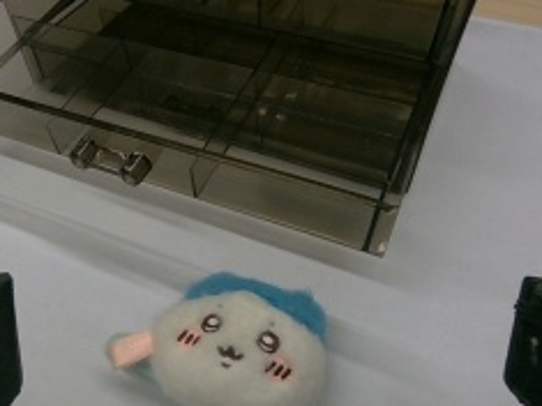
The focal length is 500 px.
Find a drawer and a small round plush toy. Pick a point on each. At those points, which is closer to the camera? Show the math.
Drawer: at (243, 93), depth ~ 24.1 cm
Small round plush toy: at (231, 349), depth ~ 16.6 cm
Depths: 16.6 < 24.1
Answer: small round plush toy
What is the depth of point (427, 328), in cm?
20.4
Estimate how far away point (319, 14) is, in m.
0.20
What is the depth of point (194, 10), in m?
0.22
